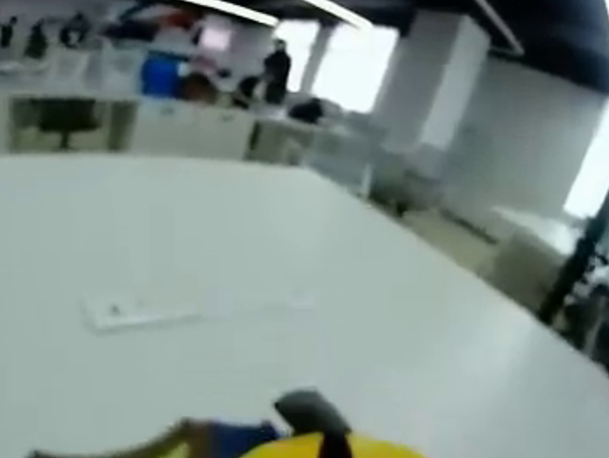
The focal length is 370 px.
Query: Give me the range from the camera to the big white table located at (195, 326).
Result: Its depth is about 35 centimeters.
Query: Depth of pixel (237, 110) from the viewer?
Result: The depth is 226 centimeters.
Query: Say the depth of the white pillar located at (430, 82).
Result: 379 centimeters or so.
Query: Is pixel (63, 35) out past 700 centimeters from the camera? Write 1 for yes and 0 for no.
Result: 0
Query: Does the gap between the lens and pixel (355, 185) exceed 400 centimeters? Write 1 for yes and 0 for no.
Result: 0
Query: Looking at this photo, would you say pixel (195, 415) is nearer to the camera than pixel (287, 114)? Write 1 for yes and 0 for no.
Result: 1
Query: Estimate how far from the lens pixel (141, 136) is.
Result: Around 197 centimeters.
